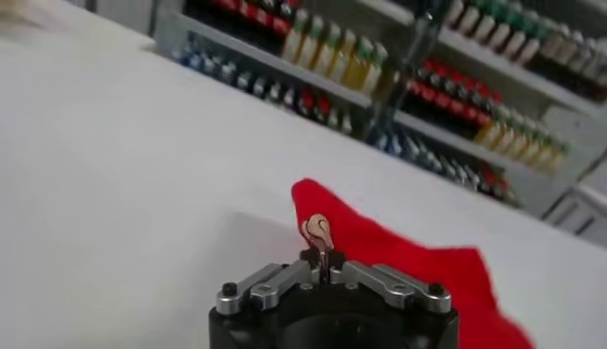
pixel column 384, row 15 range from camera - 140.9 cm
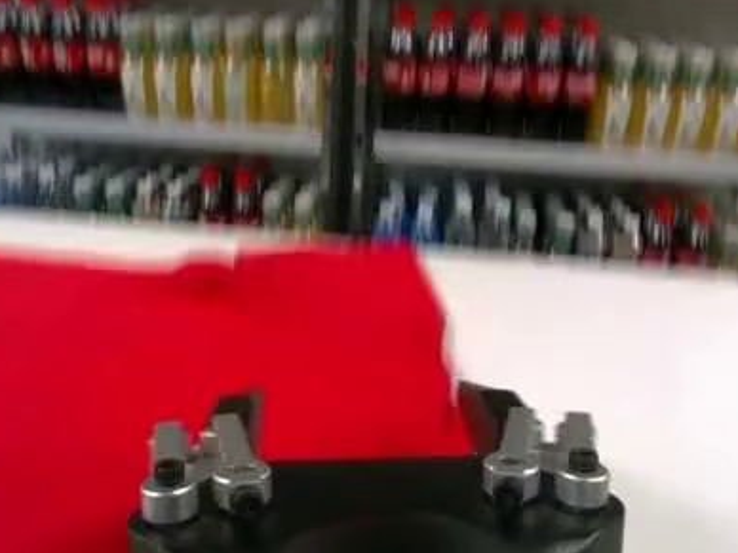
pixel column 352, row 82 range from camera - 116.1 cm
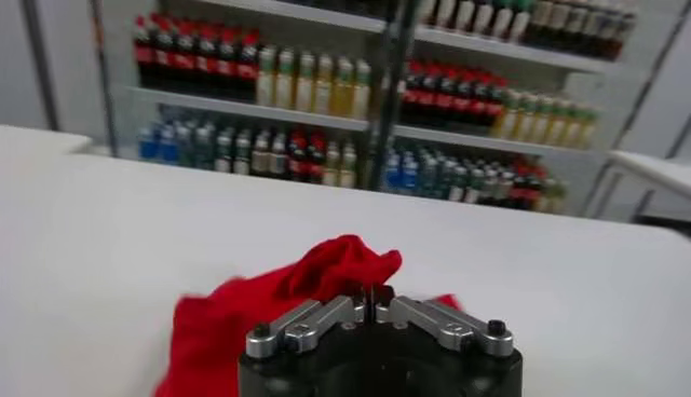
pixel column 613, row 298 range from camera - 50.9 cm
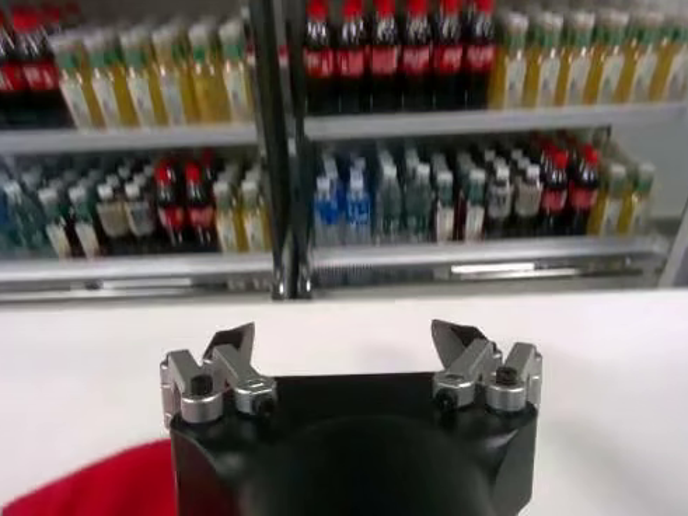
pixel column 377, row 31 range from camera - 98.5 cm
